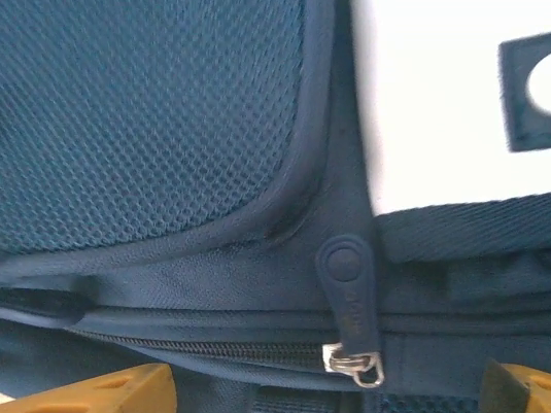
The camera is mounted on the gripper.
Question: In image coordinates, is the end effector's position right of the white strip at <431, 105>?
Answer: No.

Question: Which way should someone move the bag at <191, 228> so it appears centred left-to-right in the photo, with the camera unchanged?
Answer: Right.

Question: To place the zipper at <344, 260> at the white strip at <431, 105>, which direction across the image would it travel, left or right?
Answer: Right.

